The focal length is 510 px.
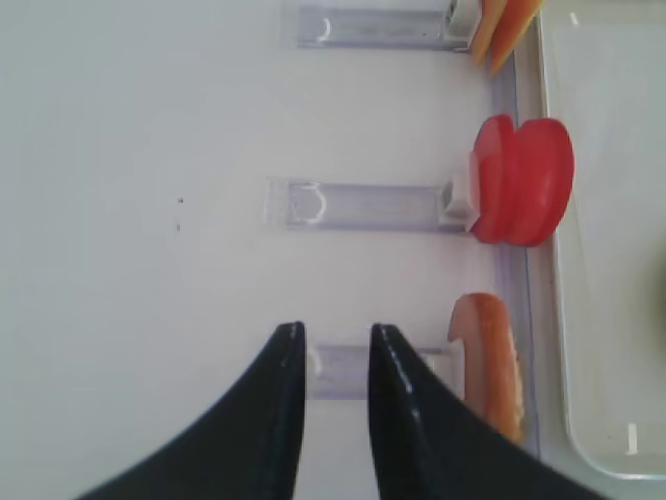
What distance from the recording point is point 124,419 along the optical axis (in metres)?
0.33

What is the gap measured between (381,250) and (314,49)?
0.17 meters

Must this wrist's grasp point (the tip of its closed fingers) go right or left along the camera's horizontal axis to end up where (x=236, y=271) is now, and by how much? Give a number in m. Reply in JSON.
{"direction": "left", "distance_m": 0.069}

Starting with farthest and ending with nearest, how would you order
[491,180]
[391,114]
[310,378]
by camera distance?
[391,114]
[310,378]
[491,180]

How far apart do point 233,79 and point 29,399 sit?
266mm

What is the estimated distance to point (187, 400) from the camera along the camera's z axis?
13.19 inches

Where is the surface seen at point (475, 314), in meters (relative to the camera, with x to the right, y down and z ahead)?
(0.075, 0.046, 0.270)

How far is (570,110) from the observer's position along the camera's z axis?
1.284 ft

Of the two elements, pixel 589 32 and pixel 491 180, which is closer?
pixel 491 180

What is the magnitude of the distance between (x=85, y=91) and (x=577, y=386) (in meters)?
0.41

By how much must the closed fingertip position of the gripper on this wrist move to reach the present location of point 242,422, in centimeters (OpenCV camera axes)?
(-1.5, 0.1, -4.5)

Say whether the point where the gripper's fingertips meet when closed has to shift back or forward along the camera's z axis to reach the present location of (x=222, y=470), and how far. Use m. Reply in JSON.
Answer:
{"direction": "back", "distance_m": 0.058}

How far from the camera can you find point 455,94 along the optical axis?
39.7 cm

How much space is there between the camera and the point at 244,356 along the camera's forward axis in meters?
0.34

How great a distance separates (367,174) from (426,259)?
3.00 inches

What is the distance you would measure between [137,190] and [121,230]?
0.105ft

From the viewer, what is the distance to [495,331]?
255 mm

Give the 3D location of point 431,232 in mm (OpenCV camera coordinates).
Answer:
(70, 4, 366)

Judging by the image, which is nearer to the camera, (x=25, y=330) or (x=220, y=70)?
(x=25, y=330)

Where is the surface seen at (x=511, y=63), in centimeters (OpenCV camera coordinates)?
(13.9, -12.9, 40.2)

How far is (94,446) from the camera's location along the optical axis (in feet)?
1.08

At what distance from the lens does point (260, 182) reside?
377 millimetres

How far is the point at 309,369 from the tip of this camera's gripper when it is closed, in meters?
0.23

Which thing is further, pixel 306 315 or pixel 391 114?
pixel 391 114

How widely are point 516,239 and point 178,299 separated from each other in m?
0.23

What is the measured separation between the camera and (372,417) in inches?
4.36

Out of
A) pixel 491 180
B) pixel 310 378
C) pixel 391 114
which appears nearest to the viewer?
pixel 491 180
